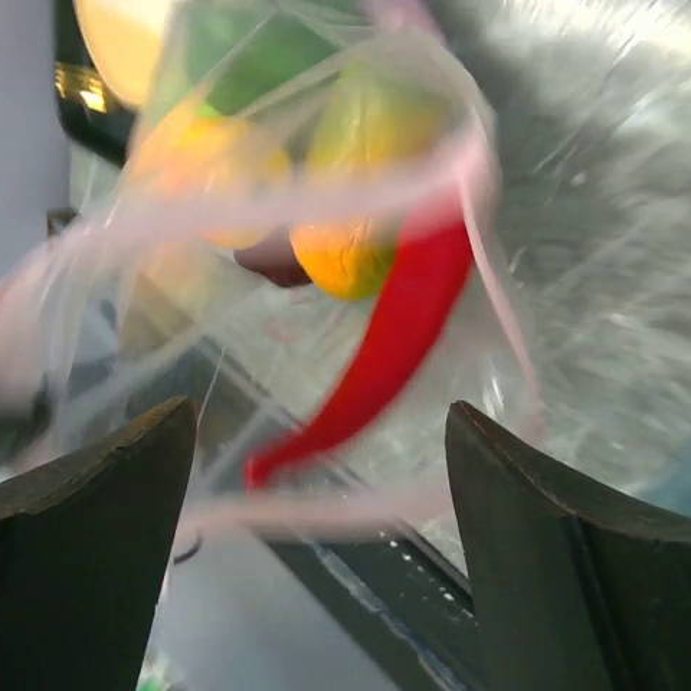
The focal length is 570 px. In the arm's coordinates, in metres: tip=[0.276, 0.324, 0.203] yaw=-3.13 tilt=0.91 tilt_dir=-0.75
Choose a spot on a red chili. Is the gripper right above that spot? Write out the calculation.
Red chili: pixel (426, 281)
Where the gripper would land: (591, 295)
Error right in the image ~ -0.024 m
Error up in the image ~ 0.020 m
Image right, in the arm's axes = (cos(yaw), sin(yaw)) = (cos(-3.13), sin(-3.13)) = (-1.000, -0.012)
Image up, in the arm's axes = (-sin(yaw), cos(yaw)) = (0.012, -1.000)
Move = error right * image right + error up * image up = -0.024 * (-1.000, -0.012) + 0.020 * (0.012, -1.000) = (0.024, -0.020) m
Goal = tip + move = (0.276, 0.324) + (0.024, -0.020) = (0.300, 0.304) m
Distance to move = sqrt(0.024**2 + (-0.020)**2) = 0.031 m
Lined up (within 0.02 m)? 0.031 >= 0.02, so no
